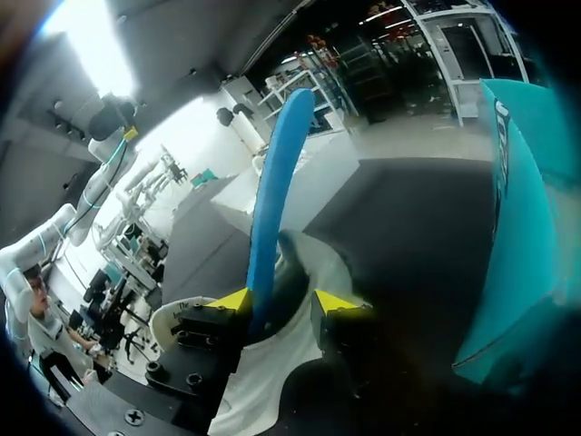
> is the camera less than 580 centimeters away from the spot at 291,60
yes
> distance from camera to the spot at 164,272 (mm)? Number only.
709
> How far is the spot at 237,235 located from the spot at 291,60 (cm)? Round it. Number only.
511
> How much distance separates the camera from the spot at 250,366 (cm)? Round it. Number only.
19
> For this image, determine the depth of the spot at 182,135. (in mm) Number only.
3809
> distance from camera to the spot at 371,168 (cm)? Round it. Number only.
39
